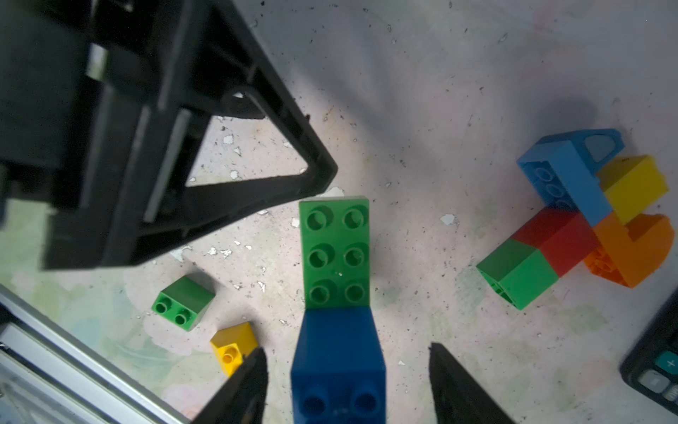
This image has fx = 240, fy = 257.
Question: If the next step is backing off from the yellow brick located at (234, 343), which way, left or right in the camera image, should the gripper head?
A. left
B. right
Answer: B.

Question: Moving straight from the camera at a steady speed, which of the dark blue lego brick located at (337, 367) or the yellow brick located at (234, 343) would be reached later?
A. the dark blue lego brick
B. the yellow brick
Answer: B.

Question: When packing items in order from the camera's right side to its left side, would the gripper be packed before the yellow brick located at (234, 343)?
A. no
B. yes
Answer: B.

